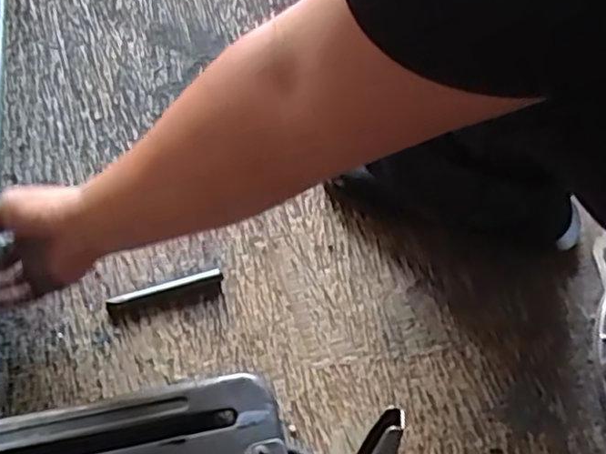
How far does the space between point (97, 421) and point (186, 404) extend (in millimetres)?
68

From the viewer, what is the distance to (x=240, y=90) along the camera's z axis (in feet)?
1.136

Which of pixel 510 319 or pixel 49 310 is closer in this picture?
pixel 49 310

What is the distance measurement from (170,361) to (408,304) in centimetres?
23.7

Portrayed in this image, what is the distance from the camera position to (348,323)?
618 millimetres

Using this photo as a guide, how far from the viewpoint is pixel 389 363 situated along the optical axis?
0.609m

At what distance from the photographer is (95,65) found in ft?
2.246

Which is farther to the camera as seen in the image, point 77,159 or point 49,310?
point 77,159

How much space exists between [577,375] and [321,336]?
0.241 metres

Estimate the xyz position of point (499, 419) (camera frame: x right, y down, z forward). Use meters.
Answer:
(0.170, 0.170, 0.606)

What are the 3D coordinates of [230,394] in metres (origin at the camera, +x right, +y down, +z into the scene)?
(-0.060, 0.130, 0.499)

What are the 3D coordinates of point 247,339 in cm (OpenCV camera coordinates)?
(-5.5, 10.4, 59.0)

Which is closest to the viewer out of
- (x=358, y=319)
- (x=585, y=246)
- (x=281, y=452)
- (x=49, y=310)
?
(x=281, y=452)

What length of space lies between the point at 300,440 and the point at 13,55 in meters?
0.513

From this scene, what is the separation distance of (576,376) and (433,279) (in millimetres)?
151

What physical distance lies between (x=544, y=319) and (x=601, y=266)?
9.2 cm

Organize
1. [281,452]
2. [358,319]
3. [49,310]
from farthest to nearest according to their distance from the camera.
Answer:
1. [358,319]
2. [49,310]
3. [281,452]

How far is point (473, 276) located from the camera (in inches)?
26.19

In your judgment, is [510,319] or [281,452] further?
[510,319]

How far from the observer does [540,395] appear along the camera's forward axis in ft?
2.048

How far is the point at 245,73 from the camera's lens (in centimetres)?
34.5

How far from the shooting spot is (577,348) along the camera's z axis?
25.68 inches

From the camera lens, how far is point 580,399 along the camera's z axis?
630mm
